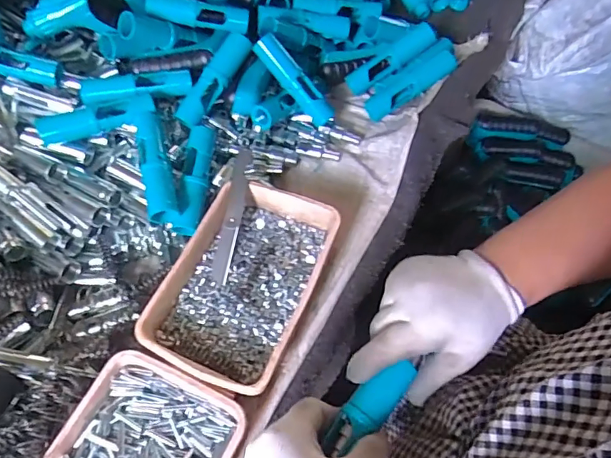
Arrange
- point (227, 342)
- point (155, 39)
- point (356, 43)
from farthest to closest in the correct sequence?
point (356, 43)
point (155, 39)
point (227, 342)

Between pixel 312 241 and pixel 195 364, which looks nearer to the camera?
pixel 195 364

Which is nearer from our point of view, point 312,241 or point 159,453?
point 159,453

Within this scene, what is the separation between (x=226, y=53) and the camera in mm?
552

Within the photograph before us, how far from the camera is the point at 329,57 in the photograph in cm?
62.1

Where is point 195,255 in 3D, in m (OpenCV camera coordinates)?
(-0.115, 0.027, 0.506)

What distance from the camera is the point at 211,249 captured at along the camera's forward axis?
1.704ft

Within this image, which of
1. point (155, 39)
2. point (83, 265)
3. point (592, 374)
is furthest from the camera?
point (155, 39)

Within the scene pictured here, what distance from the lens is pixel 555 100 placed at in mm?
855

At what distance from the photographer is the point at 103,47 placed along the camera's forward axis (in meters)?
0.57

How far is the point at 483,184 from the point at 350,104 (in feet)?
1.13

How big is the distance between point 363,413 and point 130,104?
15.70 inches

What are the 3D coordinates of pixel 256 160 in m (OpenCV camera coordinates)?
(-0.058, -0.080, 0.571)

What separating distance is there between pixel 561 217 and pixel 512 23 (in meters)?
0.46

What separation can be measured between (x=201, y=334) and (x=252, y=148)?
227 mm

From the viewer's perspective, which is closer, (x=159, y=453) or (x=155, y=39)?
(x=159, y=453)

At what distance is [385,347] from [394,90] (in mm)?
365

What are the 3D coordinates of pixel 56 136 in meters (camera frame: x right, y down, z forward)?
(-0.263, -0.098, 0.512)

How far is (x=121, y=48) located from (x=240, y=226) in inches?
10.03

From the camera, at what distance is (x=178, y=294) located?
0.49m

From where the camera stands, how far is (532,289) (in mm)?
381

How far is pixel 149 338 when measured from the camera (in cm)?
44.5

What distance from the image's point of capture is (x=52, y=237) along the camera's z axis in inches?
19.22
